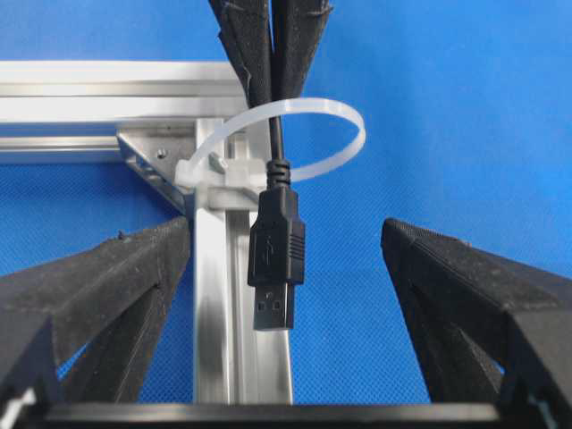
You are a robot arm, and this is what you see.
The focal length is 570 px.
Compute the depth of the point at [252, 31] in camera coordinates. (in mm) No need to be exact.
~165 mm
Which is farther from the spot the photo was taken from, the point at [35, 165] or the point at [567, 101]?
The point at [567, 101]
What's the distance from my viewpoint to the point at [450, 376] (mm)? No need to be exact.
~118 mm
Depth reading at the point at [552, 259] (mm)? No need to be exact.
~236 mm
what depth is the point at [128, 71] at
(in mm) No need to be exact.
~226 mm
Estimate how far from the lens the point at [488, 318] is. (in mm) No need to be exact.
~91 mm
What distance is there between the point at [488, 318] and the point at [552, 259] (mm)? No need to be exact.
~166 mm
